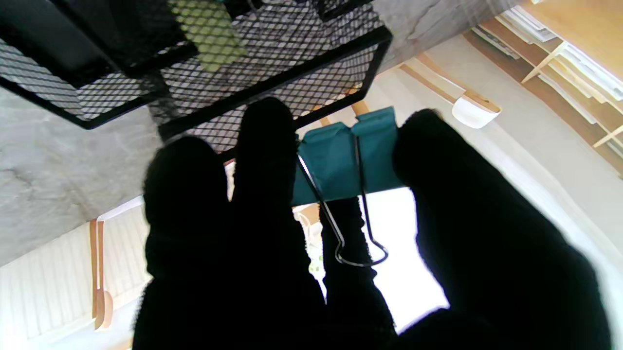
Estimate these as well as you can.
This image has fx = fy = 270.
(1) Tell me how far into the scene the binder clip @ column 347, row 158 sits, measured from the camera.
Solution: Looks like 9.6 centimeters.
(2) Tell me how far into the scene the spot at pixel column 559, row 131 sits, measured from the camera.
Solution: Looks like 31.7 centimeters.
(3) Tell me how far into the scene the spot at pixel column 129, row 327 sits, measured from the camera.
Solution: Looks like 32.9 centimeters.
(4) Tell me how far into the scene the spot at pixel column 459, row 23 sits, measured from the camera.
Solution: Looks like 35.6 centimeters.
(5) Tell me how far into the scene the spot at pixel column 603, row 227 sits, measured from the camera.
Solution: Looks like 27.2 centimeters.
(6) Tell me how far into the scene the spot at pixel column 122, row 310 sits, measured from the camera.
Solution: Looks like 33.7 centimeters.
